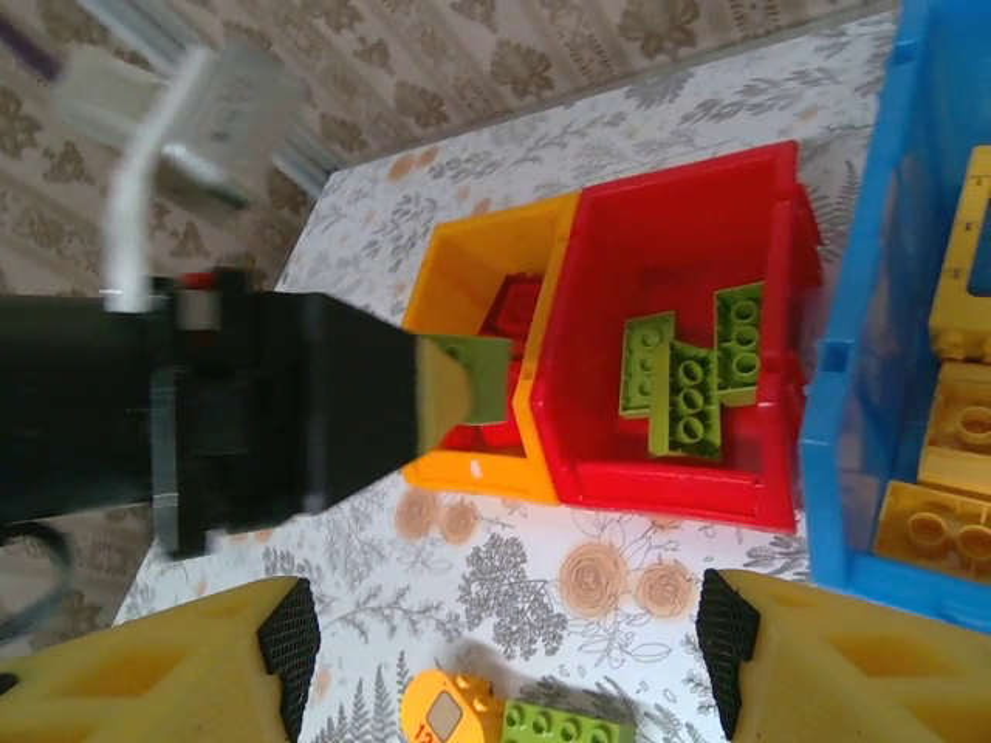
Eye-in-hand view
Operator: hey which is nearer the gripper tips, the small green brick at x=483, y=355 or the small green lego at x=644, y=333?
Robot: small green brick
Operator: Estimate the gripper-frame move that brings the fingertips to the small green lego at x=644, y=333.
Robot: 8.8 cm to the right, 6.1 cm down, 26.8 cm forward
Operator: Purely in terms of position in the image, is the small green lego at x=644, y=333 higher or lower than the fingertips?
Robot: higher
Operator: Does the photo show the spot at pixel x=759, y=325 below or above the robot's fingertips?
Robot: above
